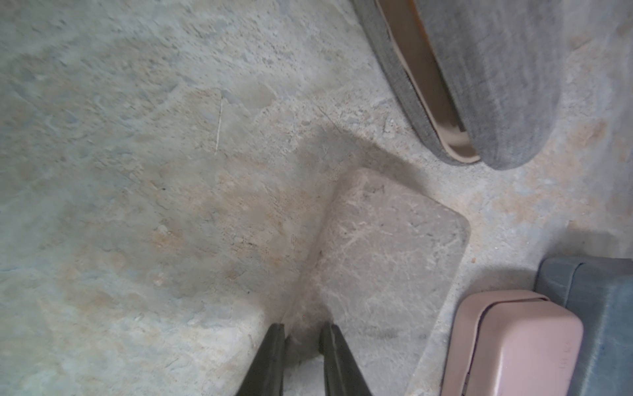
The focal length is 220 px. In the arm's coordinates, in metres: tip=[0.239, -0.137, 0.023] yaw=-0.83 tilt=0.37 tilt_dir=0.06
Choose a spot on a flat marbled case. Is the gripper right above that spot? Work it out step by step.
Flat marbled case: at (386, 240)
Going straight down, the gripper lands at: (307, 333)
Gap right in the picture ≈ 0.034 m
Gap up in the picture ≈ 0.036 m
Picture right, in the arm's axes = (cos(yaw), sin(yaw)) = (cos(-0.83), sin(-0.83)) = (0.675, -0.738)
Picture up, in the arm's axes = (-sin(yaw), cos(yaw)) = (0.738, 0.675)
Move = gap right * picture right + gap up * picture up = 0.034 * (0.675, -0.738) + 0.036 * (0.738, 0.675) = (0.050, -0.001) m
Goal = tip + move = (0.239, -0.137) + (0.050, -0.001) = (0.289, -0.138) m
Length of the move = sqrt(0.050^2 + (-0.001)^2) = 0.050 m
Lined up (within 0.02 m)? 0.050 >= 0.02, so no
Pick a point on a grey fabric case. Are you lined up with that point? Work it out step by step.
Grey fabric case: at (496, 86)
Going straight down, the gripper lands at: (307, 333)
Gap right in the picture ≈ 0.064 m
Gap up in the picture ≈ 0.091 m
Picture right, in the arm's axes = (cos(yaw), sin(yaw)) = (cos(-0.83), sin(-0.83)) = (0.675, -0.738)
Picture up, in the arm's axes = (-sin(yaw), cos(yaw)) = (0.738, 0.675)
Move = gap right * picture right + gap up * picture up = 0.064 * (0.675, -0.738) + 0.091 * (0.738, 0.675) = (0.110, 0.014) m
Goal = tip + move = (0.239, -0.137) + (0.110, 0.014) = (0.349, -0.123) m
Length of the move = sqrt(0.110^2 + 0.014^2) = 0.111 m
Lined up (within 0.02 m)? 0.111 >= 0.02, so no
